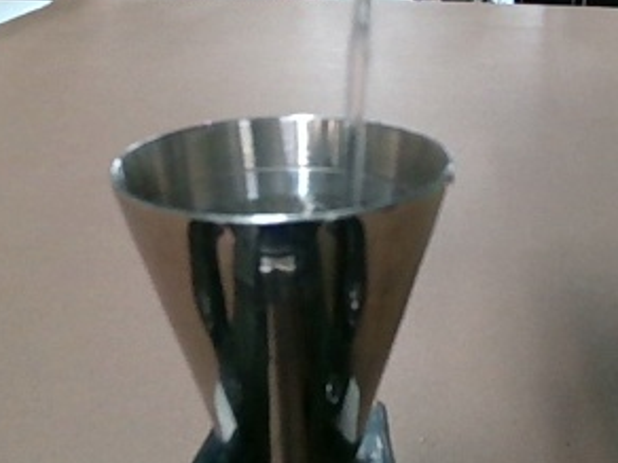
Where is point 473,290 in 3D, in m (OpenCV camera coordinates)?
(0.077, 0.027, 0.387)

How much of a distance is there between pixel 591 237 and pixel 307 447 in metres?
0.351

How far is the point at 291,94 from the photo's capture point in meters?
0.691

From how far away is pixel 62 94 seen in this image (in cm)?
69.6

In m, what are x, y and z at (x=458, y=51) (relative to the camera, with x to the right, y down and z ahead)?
(0.156, -0.188, 0.838)

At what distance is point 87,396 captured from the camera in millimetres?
320

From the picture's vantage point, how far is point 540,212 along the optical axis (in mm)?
466

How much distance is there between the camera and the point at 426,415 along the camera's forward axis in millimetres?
306

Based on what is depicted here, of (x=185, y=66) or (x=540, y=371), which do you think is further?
(x=185, y=66)

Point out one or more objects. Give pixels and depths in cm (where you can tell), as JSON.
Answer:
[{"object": "steel jigger", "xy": [280, 286], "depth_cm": 10.5}, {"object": "thin clear stream", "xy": [360, 11]}]

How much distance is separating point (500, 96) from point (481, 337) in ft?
1.251

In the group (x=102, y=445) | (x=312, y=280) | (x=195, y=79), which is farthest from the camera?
(x=195, y=79)

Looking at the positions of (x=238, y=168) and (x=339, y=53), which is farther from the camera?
(x=339, y=53)

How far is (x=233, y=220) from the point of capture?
101 millimetres

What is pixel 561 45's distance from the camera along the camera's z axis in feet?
2.810

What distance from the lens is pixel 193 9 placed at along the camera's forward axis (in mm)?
1059

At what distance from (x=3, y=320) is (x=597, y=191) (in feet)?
1.118

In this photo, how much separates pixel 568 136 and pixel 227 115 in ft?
0.852
